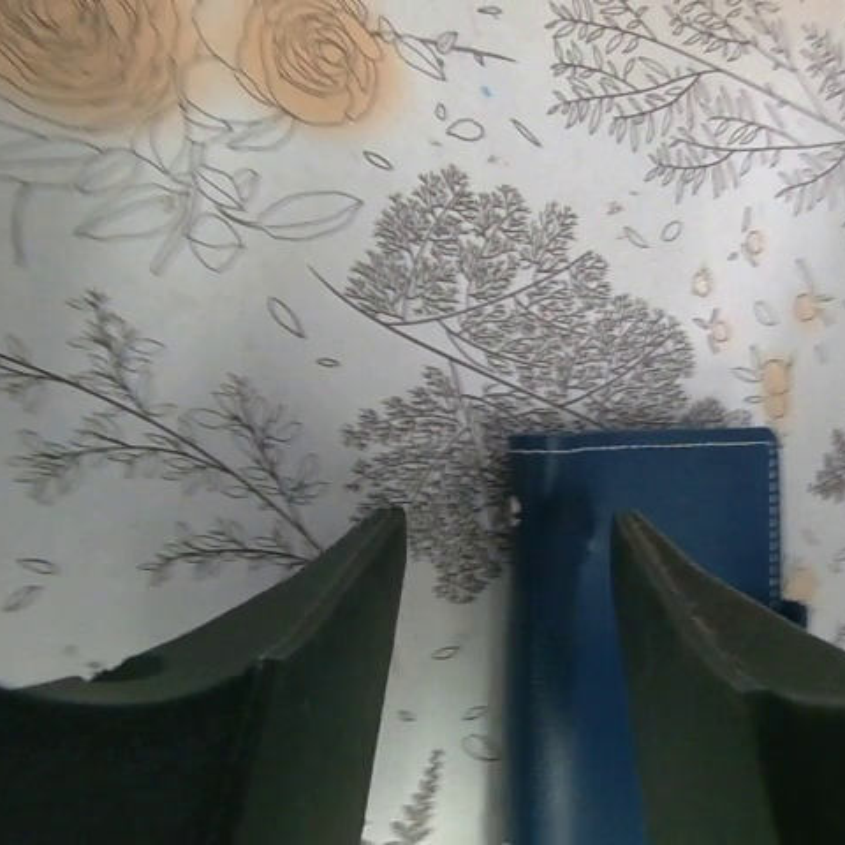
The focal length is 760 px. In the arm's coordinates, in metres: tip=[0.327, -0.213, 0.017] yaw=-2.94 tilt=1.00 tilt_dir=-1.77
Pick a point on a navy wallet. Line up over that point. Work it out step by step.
Navy wallet: pixel (689, 476)
Going straight down, the gripper lands at: (473, 519)
Offset right in the picture: about 0.046 m
Offset up in the picture: about 0.009 m
Picture right, in the arm's axes = (cos(yaw), sin(yaw)) = (cos(-2.94), sin(-2.94)) = (-0.980, -0.200)
Picture up, in the arm's axes = (-sin(yaw), cos(yaw)) = (0.200, -0.980)
Move = offset right * picture right + offset up * picture up = 0.046 * (-0.980, -0.200) + 0.009 * (0.200, -0.980) = (-0.043, -0.018) m
Target = tip + move = (0.327, -0.213) + (-0.043, -0.018) = (0.284, -0.231) m
Length of the move = sqrt((-0.043)^2 + (-0.018)^2) = 0.047 m
Lined up before moving (within 0.02 m)? 0.047 >= 0.02, so no
